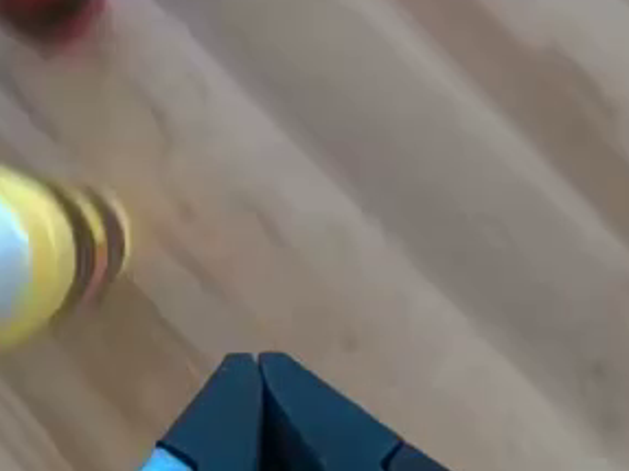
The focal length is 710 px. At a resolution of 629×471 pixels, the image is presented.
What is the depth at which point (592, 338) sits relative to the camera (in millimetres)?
203

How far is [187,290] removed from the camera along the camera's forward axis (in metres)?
0.193

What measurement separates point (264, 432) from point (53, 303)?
0.057 m

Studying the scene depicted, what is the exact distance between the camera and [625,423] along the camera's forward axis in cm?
20.5

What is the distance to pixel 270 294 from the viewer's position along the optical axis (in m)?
0.195

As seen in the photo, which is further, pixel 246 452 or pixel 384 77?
pixel 384 77

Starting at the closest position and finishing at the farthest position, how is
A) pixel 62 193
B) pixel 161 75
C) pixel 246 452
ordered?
pixel 246 452 → pixel 62 193 → pixel 161 75

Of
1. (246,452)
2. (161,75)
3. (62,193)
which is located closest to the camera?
(246,452)

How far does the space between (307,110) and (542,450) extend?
0.112 meters

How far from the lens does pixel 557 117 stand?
0.655ft

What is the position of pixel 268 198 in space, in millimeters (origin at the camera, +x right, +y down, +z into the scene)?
(-13, -10, 194)

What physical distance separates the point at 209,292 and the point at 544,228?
9.1cm

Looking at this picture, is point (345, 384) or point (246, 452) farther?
point (345, 384)

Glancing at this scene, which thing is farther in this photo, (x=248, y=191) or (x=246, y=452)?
(x=248, y=191)

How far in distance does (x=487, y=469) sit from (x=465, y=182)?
79 mm

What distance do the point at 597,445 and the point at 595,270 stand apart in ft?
0.157

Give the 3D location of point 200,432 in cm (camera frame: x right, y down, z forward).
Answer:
(-1.2, 2.1, 7.5)

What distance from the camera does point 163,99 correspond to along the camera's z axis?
190 mm

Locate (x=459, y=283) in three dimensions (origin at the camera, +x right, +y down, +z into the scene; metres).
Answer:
(0.038, 0.013, 0.199)

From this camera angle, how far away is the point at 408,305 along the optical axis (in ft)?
0.651

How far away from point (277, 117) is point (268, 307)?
52mm

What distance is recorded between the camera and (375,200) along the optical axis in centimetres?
19.7

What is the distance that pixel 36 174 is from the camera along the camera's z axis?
18.8 centimetres
